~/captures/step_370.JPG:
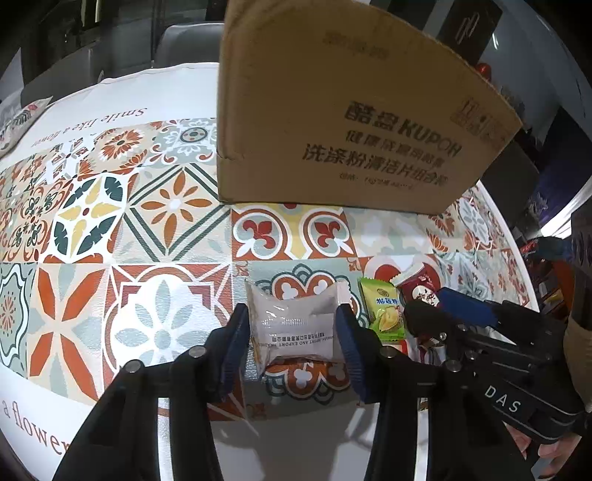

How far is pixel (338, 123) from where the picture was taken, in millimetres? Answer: Roughly 110 mm from the viewpoint.
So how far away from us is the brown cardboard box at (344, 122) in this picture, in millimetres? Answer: Close to 109 mm.
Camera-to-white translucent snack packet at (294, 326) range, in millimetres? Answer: The camera is 108 mm from the white translucent snack packet at (294, 326).
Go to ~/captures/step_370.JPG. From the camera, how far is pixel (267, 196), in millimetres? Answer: Pixel (267, 196) sits about 161 mm away.
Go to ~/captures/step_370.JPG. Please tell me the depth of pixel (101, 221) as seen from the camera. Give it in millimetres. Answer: It's 132 mm away.
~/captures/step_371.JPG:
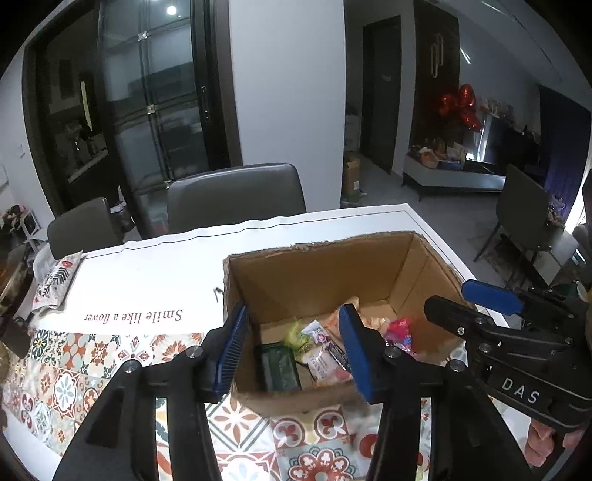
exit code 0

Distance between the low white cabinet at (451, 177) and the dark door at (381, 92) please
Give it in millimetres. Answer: The distance is about 1433 mm.
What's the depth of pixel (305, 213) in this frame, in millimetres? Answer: That's 569 mm.
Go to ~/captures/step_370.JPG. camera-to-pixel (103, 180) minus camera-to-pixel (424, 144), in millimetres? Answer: 26 mm farther.
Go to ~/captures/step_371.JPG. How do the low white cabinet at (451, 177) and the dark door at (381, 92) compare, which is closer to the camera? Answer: The low white cabinet is closest.
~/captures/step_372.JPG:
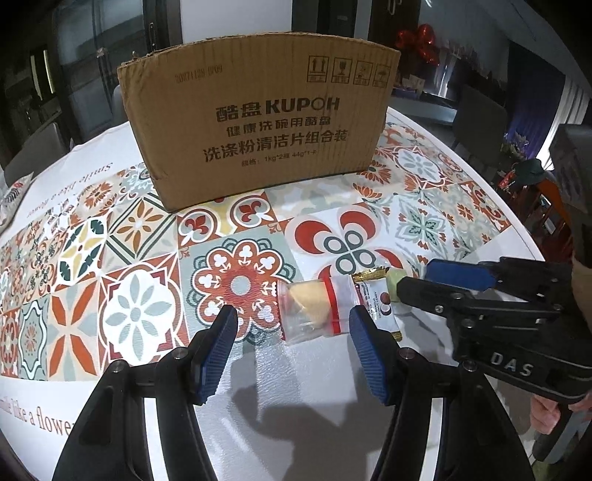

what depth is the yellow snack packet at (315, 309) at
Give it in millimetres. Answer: It's about 145 mm away.
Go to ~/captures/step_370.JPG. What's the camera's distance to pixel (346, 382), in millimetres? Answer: 119 mm.
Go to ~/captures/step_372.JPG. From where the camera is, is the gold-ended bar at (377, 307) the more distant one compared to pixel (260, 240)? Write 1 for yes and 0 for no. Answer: 0
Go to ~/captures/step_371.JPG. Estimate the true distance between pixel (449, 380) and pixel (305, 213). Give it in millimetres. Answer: Just about 532 mm.
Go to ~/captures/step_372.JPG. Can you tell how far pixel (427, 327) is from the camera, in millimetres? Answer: It's 145 mm away.
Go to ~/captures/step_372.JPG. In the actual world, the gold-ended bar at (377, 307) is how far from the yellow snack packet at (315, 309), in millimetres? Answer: Looks like 43 mm.
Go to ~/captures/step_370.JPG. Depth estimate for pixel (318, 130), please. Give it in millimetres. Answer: About 113 mm from the camera.
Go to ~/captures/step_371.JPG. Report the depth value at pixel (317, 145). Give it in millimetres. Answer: Around 1186 mm.
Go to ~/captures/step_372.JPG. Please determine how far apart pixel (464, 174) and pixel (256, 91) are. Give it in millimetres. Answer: My estimate is 341 mm.
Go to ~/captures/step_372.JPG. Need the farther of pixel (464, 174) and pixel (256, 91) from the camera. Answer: Pixel (464, 174).
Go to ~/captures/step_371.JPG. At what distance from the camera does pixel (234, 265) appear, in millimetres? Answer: About 235 mm.
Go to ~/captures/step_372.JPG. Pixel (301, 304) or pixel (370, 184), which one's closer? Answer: Pixel (301, 304).
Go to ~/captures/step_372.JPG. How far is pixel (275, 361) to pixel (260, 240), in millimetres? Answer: ~96 mm
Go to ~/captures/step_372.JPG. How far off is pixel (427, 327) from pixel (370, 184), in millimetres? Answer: About 161 mm, straight-line.
